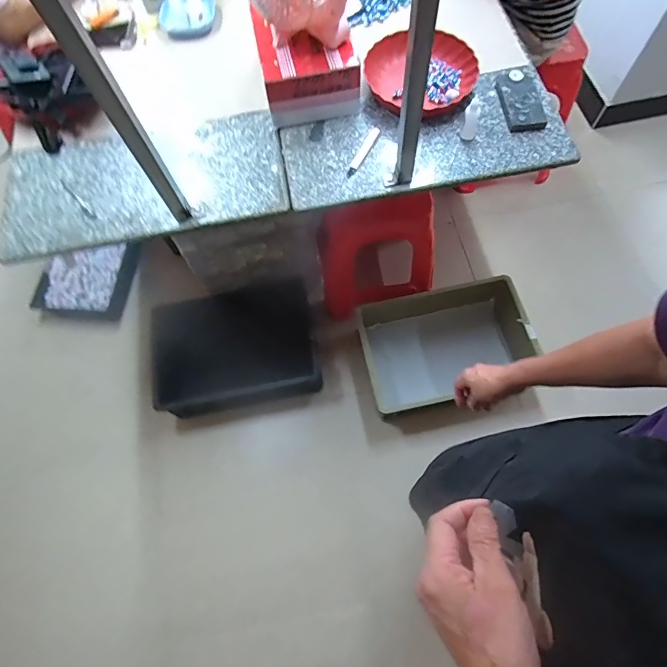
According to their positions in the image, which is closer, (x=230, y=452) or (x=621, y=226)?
(x=230, y=452)

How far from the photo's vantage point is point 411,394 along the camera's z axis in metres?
1.380

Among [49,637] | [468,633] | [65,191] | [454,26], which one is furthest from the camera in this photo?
[49,637]

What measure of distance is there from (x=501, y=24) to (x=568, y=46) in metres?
0.460

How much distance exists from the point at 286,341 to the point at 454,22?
3.329ft

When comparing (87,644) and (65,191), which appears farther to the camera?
(87,644)

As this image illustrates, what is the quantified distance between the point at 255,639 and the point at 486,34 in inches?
69.41

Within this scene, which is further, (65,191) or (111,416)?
(111,416)

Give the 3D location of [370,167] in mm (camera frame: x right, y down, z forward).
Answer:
(76, -345, 858)

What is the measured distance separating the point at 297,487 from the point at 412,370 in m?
0.539

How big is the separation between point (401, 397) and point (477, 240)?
2.297ft

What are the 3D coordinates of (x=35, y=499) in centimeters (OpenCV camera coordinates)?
(-137.1, 76.3, 190.1)

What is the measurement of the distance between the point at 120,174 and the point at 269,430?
857 mm

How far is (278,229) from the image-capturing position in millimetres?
1236

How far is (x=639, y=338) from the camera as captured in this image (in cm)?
39.9

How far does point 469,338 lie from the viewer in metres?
1.394

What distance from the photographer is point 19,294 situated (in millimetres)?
2215

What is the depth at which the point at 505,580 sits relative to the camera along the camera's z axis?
0.272 m

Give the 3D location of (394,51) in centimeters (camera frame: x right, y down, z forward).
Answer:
(13.5, -62.3, 91.1)

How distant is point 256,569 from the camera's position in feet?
4.068

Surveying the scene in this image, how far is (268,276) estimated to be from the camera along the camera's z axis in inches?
54.00

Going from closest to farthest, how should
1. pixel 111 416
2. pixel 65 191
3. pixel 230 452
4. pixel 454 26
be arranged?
pixel 65 191
pixel 454 26
pixel 230 452
pixel 111 416

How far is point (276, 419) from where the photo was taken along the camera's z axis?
137.8cm
